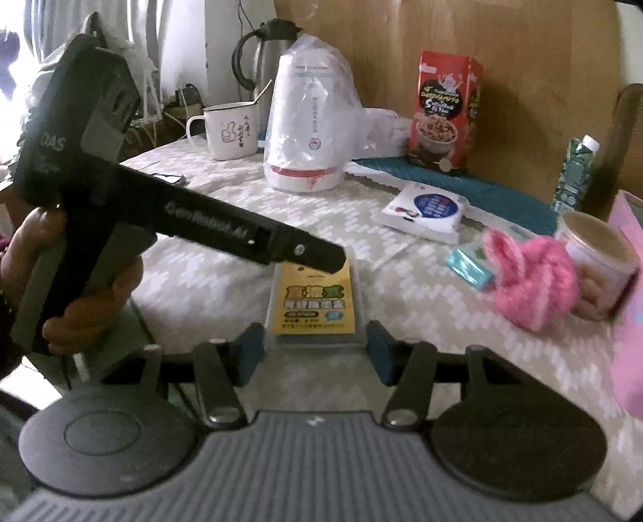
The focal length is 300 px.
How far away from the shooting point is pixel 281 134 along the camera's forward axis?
0.958 ft

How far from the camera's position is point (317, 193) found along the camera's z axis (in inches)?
12.35

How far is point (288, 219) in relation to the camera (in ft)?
0.872

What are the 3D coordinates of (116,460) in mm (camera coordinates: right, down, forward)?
(-36, 38, 35)

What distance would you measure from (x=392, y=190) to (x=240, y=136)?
0.796 feet

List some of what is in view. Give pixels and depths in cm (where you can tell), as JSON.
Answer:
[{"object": "bagged white appliance", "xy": [308, 133], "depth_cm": 28.6}, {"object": "tabletop", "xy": [201, 289], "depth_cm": 19.1}, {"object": "tub", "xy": [601, 257]}, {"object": "white tissue pack", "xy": [424, 211], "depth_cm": 25.2}, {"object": "yellow card pack", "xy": [314, 305], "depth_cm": 16.7}, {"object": "teal packet", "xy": [468, 265], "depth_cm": 19.4}]

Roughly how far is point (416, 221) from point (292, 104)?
0.167 metres

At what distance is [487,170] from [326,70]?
344mm

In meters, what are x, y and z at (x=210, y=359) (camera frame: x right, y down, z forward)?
(-0.030, 0.031, 0.079)

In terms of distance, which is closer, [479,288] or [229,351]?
[229,351]

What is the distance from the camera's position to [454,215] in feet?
0.804

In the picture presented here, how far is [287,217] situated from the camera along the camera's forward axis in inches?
10.54

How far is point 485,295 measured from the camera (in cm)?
17.9

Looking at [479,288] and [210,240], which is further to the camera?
[479,288]

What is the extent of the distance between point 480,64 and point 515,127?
120mm

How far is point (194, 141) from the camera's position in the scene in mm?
542

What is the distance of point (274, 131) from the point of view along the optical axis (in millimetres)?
296

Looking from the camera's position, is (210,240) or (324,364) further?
(324,364)
